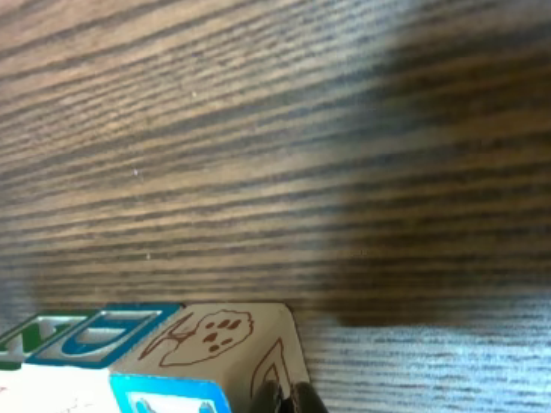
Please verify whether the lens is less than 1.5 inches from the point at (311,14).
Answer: No
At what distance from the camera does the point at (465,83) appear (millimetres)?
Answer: 82 millimetres
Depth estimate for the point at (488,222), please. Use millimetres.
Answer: 88 millimetres
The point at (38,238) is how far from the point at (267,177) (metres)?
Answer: 0.080 metres
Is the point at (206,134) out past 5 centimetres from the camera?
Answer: Yes
